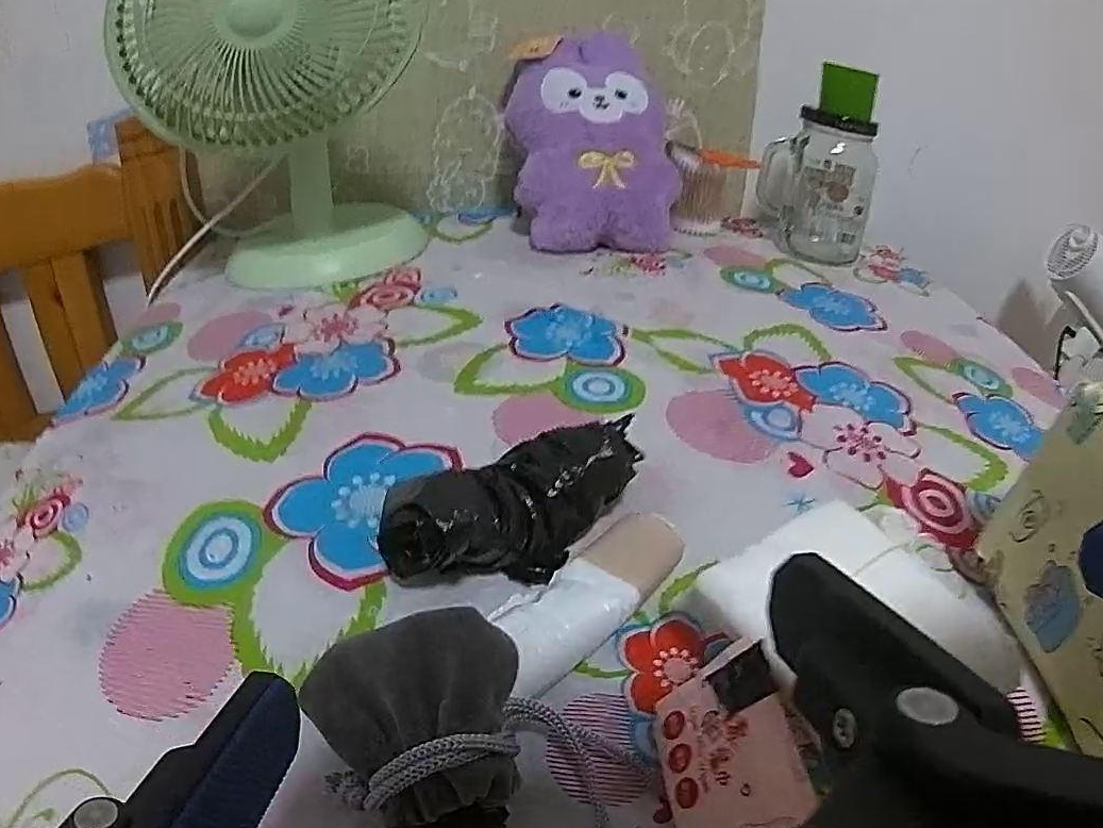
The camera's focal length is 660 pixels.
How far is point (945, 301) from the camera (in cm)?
50.2
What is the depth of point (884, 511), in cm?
26.8
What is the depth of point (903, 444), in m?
0.31
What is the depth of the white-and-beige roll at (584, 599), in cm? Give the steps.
True span ≈ 2.9 cm
Edge pixels: (561, 568), (611, 635)
Span in the image = √((611 - 561)² + (635 - 568)²) = 84 px
Distance from the camera = focal length × true span / span in the image = 660 × 2.9 / 84 = 22.8 cm
